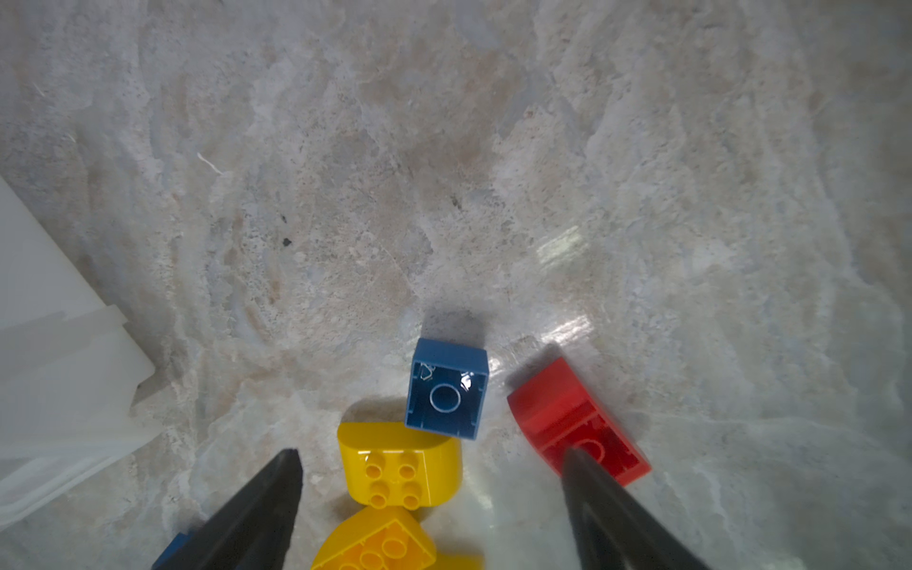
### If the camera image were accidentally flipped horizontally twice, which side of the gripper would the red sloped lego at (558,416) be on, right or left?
right

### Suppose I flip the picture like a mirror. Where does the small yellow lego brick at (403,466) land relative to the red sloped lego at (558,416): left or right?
right

